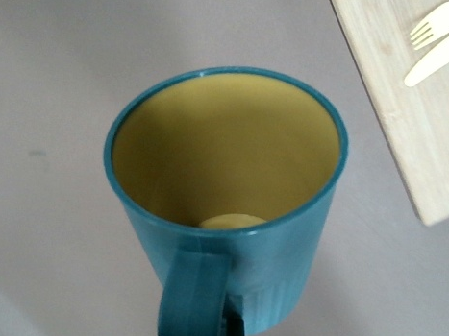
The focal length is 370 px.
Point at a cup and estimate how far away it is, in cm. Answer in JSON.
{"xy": [226, 156], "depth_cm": 18.0}
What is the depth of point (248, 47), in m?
0.38
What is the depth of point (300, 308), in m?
0.51
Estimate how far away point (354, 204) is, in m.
0.45
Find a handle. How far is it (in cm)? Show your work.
Pixel: (193, 291)
Edge pixels: (159, 318), (221, 321)
Span in the image = sqrt((221 - 159)**2 + (321 - 318)**2) = 62 px
True span ~ 1.9 cm
Depth = focal length * true span / span in the image = 370 * 1.9 / 62 = 11.3 cm
